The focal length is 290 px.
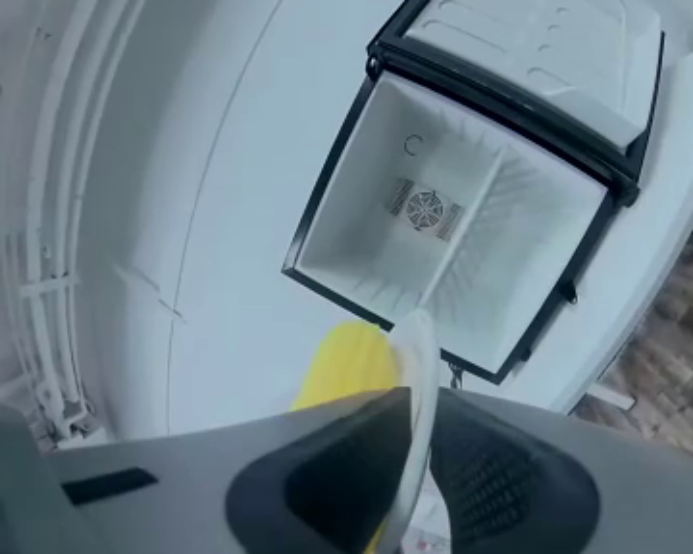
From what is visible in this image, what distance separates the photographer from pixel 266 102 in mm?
1156

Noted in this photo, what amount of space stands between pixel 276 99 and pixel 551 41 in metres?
1.124

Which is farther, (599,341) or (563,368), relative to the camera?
(563,368)

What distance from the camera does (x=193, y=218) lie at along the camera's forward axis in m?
1.436

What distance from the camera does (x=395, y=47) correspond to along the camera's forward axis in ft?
1.115

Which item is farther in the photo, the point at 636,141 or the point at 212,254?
the point at 212,254

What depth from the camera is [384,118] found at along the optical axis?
1.581ft

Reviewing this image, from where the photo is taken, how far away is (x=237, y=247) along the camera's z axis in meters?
1.390

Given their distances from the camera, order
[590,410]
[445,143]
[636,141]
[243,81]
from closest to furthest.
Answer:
1. [636,141]
2. [445,143]
3. [590,410]
4. [243,81]

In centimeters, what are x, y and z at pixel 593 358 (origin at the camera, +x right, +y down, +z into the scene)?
(32.4, 12.2, 29.8)

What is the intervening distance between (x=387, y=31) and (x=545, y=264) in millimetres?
476

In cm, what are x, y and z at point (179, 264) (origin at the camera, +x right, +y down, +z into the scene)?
(-90.6, -5.4, 154.3)

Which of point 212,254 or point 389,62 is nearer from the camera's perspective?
point 389,62

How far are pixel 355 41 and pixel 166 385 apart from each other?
2276 millimetres

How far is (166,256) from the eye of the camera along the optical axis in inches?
61.62

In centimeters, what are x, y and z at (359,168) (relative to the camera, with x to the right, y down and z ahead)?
(1.9, -20.3, 52.4)

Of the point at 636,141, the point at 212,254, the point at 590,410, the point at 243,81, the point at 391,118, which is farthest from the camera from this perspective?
the point at 212,254

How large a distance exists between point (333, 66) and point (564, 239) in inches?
43.47

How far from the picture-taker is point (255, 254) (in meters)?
1.369

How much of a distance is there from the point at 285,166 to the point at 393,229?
746 millimetres

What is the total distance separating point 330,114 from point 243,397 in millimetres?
1553

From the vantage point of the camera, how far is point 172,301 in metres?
1.635

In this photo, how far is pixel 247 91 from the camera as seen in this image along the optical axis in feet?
3.840
